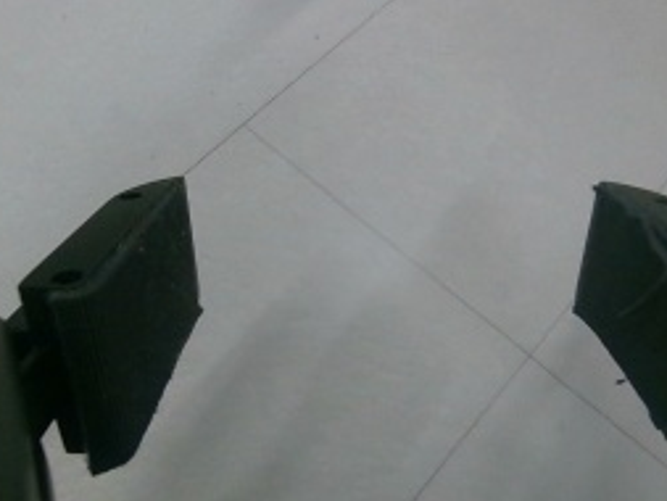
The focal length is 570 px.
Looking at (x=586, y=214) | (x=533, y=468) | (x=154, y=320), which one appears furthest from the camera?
(x=586, y=214)

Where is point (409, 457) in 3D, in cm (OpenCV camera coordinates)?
(1.6, 4.3, 11.6)

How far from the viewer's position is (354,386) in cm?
12.3

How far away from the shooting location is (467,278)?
13.2 cm

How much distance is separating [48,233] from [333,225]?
6.9 centimetres

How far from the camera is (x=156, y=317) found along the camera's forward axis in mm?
95

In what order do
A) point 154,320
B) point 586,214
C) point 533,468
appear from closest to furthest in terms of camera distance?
point 154,320, point 533,468, point 586,214

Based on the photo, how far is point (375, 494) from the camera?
11.3 centimetres

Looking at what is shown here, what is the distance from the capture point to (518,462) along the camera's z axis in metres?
0.115

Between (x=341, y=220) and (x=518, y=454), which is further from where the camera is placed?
(x=341, y=220)

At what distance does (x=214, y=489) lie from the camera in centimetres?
11.5

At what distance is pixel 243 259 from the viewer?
0.447 feet

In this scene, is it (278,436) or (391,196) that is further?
(391,196)

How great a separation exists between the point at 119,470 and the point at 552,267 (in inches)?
4.13

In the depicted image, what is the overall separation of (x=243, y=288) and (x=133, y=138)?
5.3cm

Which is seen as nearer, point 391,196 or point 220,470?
point 220,470

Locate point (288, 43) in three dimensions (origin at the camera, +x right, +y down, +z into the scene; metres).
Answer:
(-0.012, -0.058, 0.164)

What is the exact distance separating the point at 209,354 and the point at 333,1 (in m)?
0.108

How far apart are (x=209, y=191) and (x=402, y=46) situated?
6.8cm

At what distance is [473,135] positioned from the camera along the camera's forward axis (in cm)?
14.9

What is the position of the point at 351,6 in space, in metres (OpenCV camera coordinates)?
(0.005, -0.071, 0.168)

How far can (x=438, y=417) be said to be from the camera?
119mm

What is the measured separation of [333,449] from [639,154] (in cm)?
10.6
